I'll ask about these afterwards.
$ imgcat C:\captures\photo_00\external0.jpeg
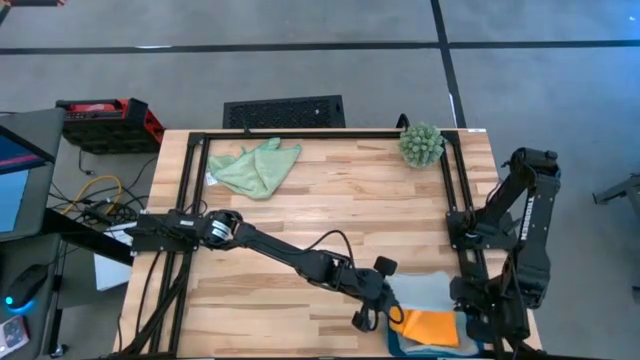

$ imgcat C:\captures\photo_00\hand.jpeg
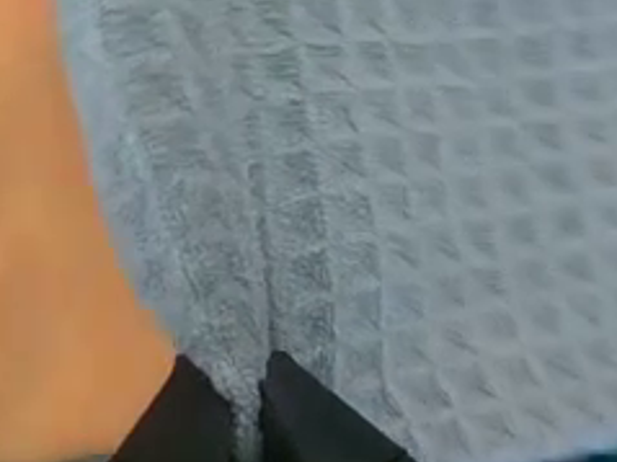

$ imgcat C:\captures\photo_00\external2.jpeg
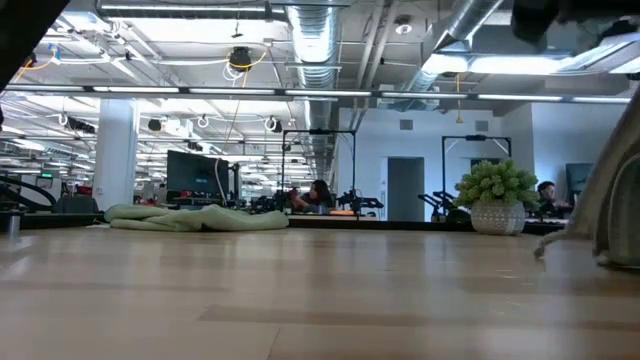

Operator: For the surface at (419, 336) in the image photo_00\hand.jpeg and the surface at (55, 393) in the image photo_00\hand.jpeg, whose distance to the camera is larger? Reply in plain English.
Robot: Between the surface at (55, 393) in the image photo_00\hand.jpeg and the surface at (419, 336) in the image photo_00\hand.jpeg, the one that lies farther from the camera is the surface at (55, 393) in the image photo_00\hand.jpeg.
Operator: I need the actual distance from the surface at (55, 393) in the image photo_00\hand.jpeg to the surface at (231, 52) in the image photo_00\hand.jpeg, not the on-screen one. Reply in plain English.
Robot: The estimated distance from the surface at (231, 52) in the image photo_00\hand.jpeg to the surface at (55, 393) in the image photo_00\hand.jpeg is 12.9 centimeters.
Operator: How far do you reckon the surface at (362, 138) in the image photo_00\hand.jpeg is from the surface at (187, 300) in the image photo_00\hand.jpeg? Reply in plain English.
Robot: The vector from the surface at (362, 138) in the image photo_00\hand.jpeg to the surface at (187, 300) in the image photo_00\hand.jpeg has a length of 4.4 centimeters.
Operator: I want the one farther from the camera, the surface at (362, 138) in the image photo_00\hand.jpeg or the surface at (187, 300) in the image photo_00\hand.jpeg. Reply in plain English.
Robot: For the surface at (362, 138) in the image photo_00\hand.jpeg versus the surface at (187, 300) in the image photo_00\hand.jpeg, the deeper object is the surface at (362, 138) in the image photo_00\hand.jpeg.
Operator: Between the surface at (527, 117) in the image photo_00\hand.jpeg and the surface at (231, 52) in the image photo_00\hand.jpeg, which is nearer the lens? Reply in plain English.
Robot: Measured from the camera, the closer of the surface at (231, 52) in the image photo_00\hand.jpeg and the surface at (527, 117) in the image photo_00\hand.jpeg is the surface at (231, 52) in the image photo_00\hand.jpeg.
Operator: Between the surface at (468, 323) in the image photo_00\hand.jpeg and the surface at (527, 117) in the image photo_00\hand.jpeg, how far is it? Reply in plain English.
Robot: The Euclidean distance from the surface at (527, 117) in the image photo_00\hand.jpeg to the surface at (468, 323) in the image photo_00\hand.jpeg measures 3.8 centimeters.
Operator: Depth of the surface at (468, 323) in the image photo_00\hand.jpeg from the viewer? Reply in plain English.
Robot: The camera is separated from the surface at (468, 323) in the image photo_00\hand.jpeg by 13.5 centimeters.
